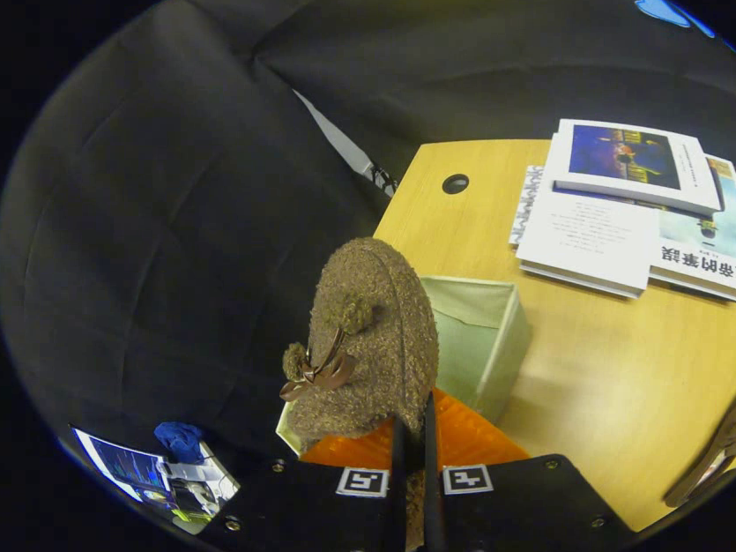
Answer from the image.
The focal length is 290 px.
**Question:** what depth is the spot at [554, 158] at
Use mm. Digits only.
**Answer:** 312

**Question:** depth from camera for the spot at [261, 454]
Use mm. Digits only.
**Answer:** 954

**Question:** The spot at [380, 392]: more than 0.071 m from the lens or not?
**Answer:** yes

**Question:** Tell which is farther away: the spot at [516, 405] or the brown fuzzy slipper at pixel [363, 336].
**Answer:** spot at [516, 405]

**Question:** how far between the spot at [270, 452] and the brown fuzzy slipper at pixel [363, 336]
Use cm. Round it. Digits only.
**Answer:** 128

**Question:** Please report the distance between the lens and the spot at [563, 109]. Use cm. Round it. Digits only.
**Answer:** 36

